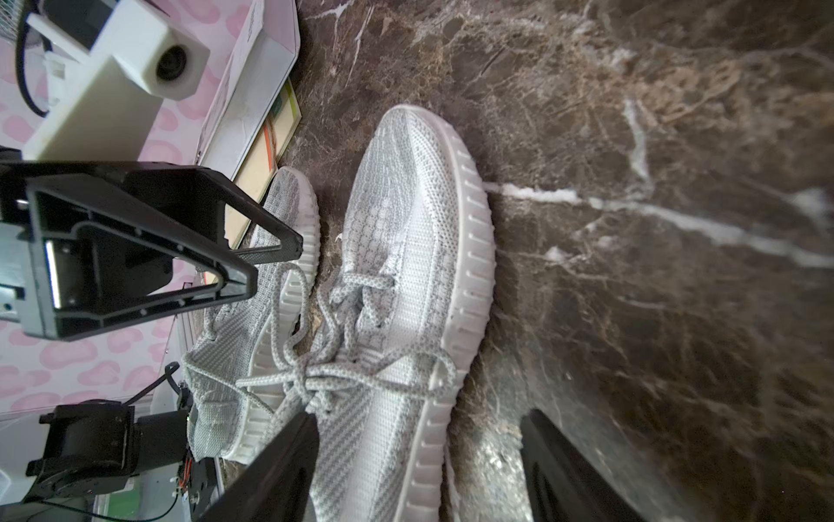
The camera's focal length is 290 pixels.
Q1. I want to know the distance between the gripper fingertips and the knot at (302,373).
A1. Around 6 cm to the knot at (302,373).

